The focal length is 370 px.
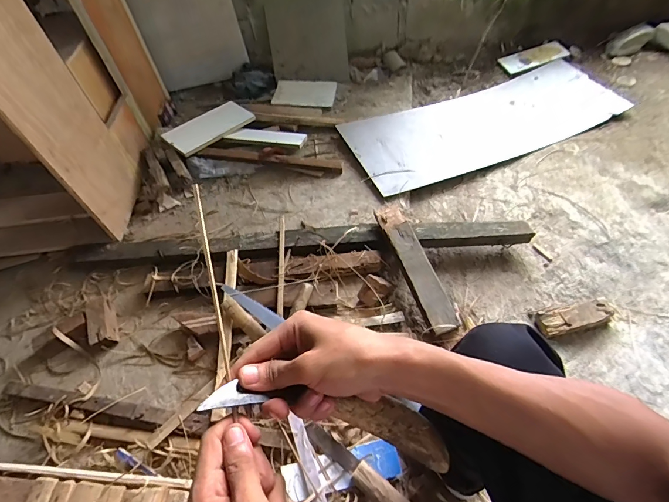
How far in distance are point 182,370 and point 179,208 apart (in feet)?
1.710

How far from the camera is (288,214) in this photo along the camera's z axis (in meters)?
1.102

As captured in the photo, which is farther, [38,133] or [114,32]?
[114,32]

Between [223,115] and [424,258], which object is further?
[223,115]

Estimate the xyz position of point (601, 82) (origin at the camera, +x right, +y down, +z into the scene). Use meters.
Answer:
(0.992, -0.625, 1.377)

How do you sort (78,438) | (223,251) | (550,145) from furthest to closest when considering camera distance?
(550,145), (223,251), (78,438)

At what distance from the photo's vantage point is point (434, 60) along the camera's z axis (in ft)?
5.033

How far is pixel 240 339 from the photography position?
0.844 meters

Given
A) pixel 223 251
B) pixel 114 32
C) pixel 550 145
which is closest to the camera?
pixel 223 251

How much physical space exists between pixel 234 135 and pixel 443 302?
87.0 cm

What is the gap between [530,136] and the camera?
51.03 inches

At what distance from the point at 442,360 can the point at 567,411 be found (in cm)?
9.9

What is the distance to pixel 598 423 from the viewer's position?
27.2 centimetres

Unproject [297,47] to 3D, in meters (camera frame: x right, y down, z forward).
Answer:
(-0.144, -0.798, 1.457)

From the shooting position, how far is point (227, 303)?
87.1 cm

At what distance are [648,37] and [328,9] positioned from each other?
123.0cm

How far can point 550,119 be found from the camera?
1324mm

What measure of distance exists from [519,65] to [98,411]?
5.825 ft

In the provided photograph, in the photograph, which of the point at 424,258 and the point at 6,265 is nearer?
the point at 424,258

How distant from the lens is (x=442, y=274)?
1.005 meters

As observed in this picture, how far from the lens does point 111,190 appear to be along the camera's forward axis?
1044 millimetres

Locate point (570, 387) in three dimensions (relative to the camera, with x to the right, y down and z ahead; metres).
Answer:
(0.184, 0.106, 0.288)

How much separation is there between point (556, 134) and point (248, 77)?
1135mm
